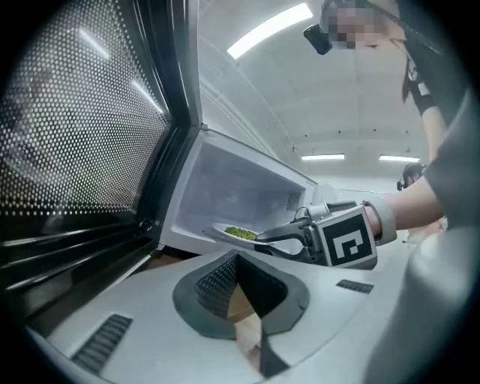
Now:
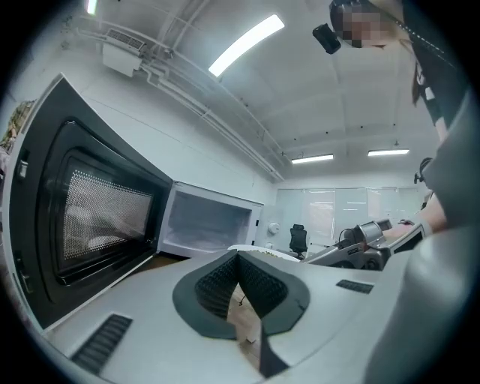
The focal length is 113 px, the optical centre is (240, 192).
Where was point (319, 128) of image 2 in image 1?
[333, 126]
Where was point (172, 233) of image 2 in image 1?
[184, 216]
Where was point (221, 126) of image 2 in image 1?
[233, 112]
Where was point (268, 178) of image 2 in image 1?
hidden
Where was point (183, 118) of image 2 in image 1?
hidden
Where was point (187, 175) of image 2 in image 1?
hidden
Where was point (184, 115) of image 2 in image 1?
hidden
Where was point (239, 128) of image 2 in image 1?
[251, 117]
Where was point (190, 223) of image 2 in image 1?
[205, 207]
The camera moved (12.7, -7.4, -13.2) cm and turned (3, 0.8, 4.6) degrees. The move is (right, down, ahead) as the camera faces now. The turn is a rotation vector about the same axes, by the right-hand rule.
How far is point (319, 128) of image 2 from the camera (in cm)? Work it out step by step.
Match in image 1: (333, 126)
Lens distortion: too large to triangulate
Depth ≈ 265.4 cm
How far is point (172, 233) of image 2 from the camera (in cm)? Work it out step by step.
Match in image 1: (184, 216)
Lens distortion: too large to triangulate
Depth ≈ 40.0 cm
